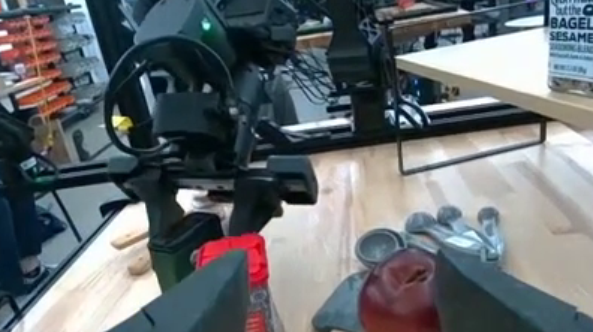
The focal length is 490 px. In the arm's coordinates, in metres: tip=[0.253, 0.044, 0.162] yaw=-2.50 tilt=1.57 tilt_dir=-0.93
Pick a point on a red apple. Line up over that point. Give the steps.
Red apple: at (396, 301)
Spot straight below the gripper: below the image
Gap right in the image ≈ 0.026 m
Gap up in the image ≈ 0.143 m
Image right, in the arm's axes = (cos(yaw), sin(yaw)) = (cos(-2.50), sin(-2.50)) = (-0.801, -0.598)
Image up, in the arm's axes = (-sin(yaw), cos(yaw)) = (0.598, -0.801)
Move = gap right × image right + gap up × image up = 0.026 × (-0.801, -0.598) + 0.143 × (0.598, -0.801) = (0.065, -0.130) m
Goal = tip + move = (0.253, 0.044) + (0.065, -0.130) = (0.318, -0.086) m
Distance to move = √(0.065² + (-0.130)²) = 0.145 m
Already lined up (within 0.02 m)? 0.145 ≥ 0.02, so no
